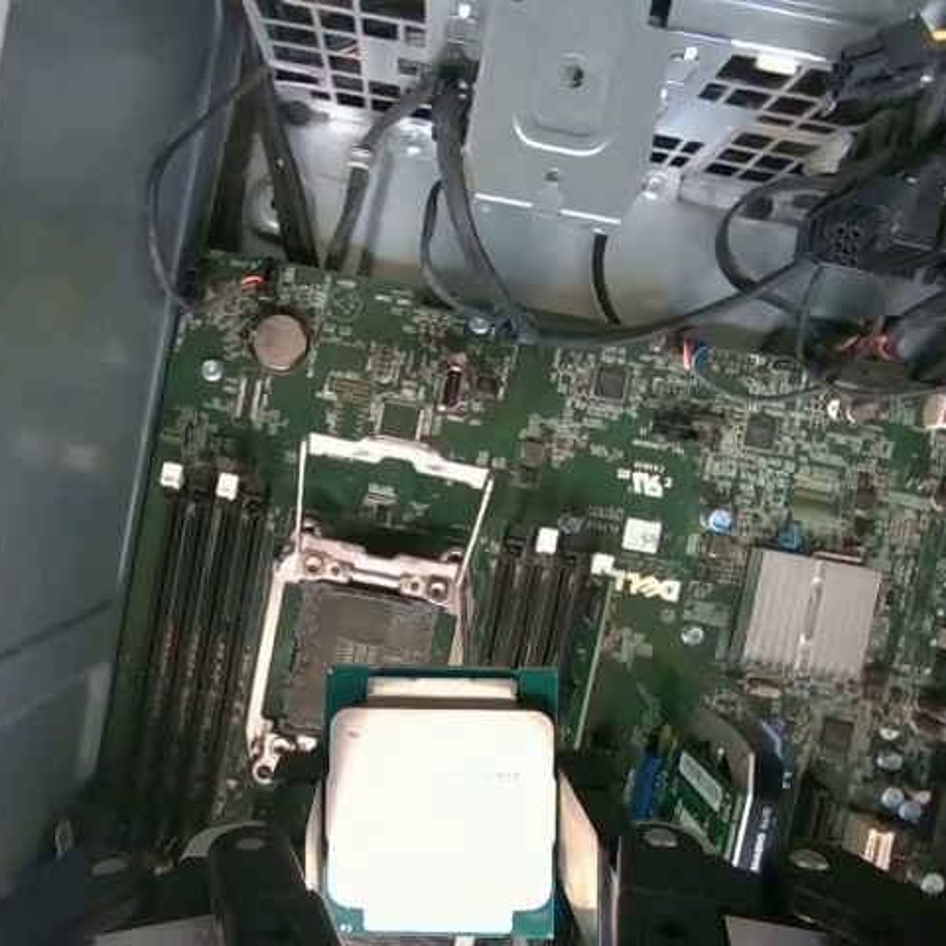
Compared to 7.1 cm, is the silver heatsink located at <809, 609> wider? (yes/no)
no

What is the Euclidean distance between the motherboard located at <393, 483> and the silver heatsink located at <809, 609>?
approx. 15.9 cm

